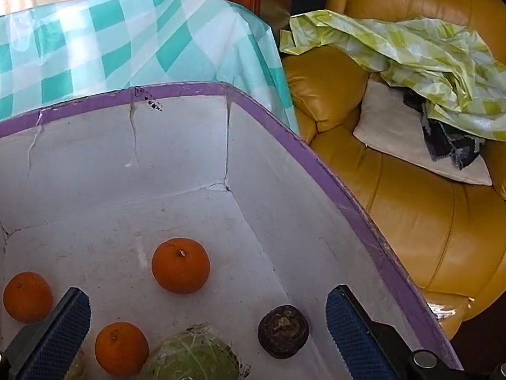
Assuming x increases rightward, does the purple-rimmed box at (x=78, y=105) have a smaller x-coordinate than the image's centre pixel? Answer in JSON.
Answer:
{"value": "yes"}
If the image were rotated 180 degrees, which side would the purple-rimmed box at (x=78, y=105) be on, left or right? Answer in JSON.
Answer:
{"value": "right"}
